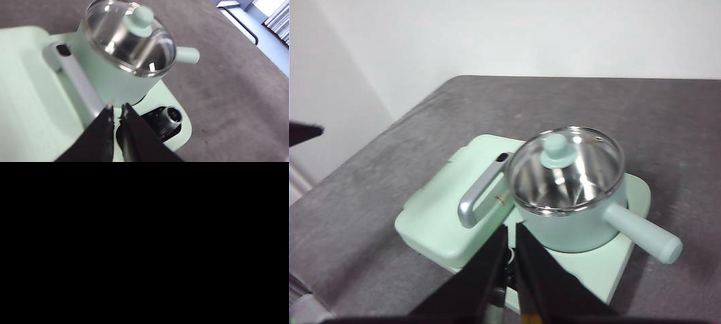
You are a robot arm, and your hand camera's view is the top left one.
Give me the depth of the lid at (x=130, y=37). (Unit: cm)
about 40.1 centimetres
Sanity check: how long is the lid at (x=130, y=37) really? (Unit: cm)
about 15.2 centimetres
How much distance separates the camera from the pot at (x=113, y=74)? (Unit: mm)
about 372 millimetres
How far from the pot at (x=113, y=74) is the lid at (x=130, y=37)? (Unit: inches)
about 2.5 inches
